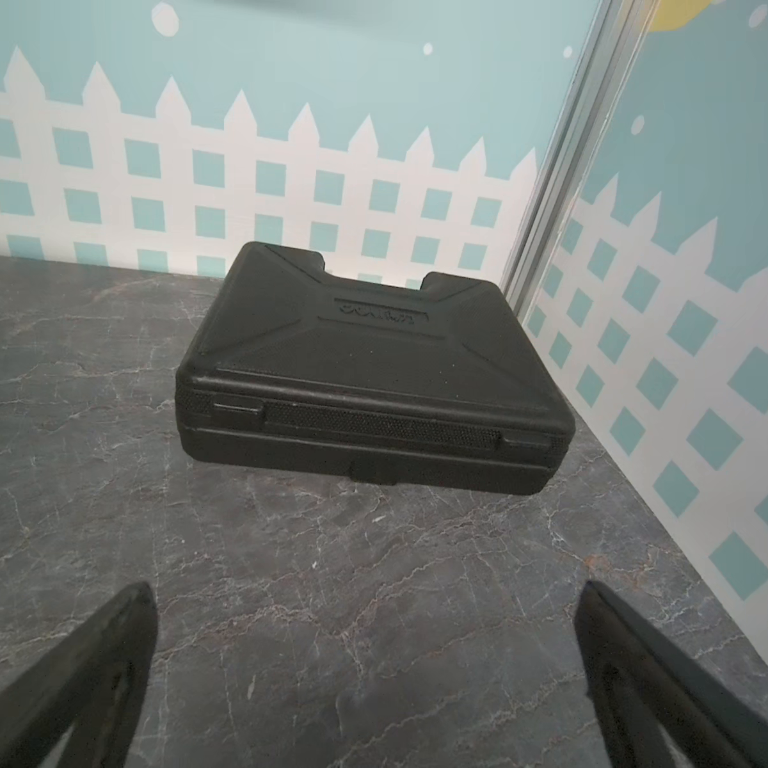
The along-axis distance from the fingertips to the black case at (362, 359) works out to 7 inches.
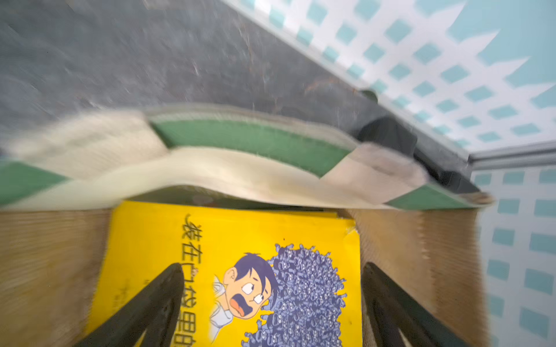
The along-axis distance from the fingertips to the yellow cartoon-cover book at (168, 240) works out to 2 inches.
